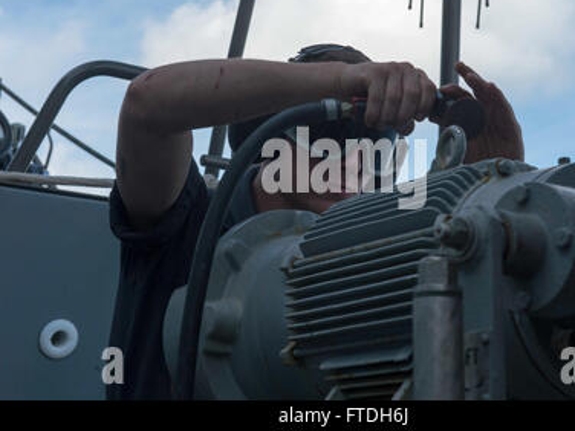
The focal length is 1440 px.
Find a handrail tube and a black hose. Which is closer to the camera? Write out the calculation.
Handrail tube: pixel (60, 100), depth ≈ 287.0 cm
Black hose: pixel (214, 234), depth ≈ 187.8 cm
Comparison: 187.8 < 287.0
Closer to the camera: black hose
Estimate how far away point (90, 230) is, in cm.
264.9
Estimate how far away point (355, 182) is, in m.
2.35
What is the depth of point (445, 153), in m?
1.80
